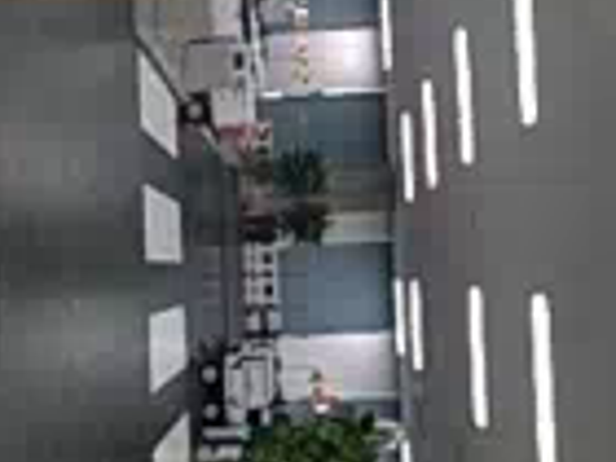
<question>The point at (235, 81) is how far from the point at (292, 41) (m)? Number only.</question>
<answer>1.81</answer>
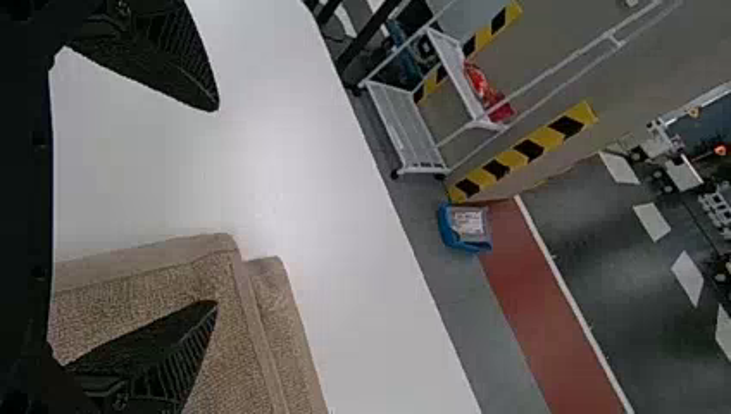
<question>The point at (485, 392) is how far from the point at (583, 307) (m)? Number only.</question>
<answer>1.49</answer>
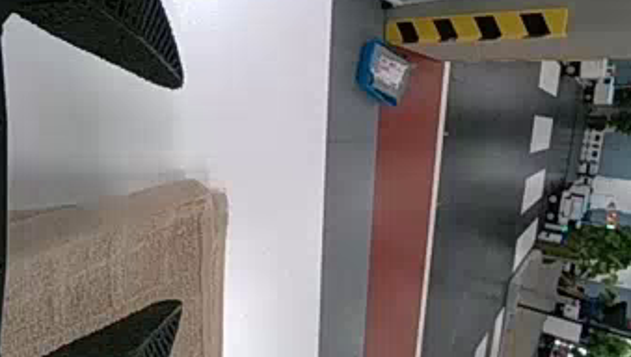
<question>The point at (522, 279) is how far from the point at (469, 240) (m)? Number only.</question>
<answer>3.18</answer>
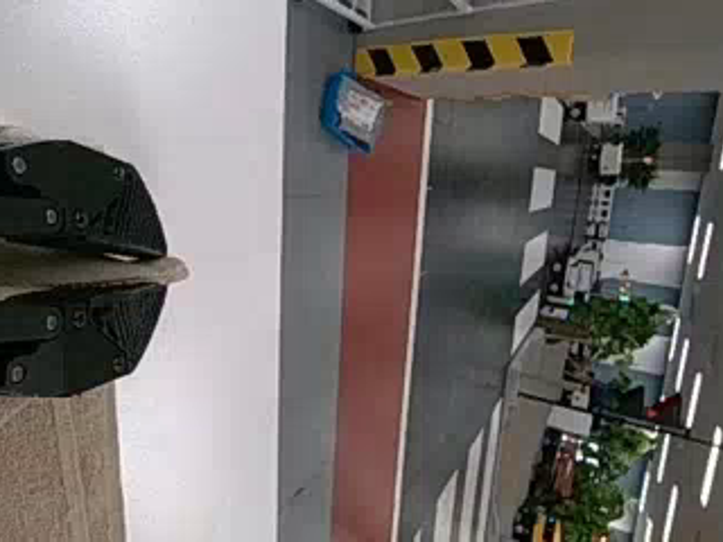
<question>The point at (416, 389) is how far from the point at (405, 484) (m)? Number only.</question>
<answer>0.69</answer>
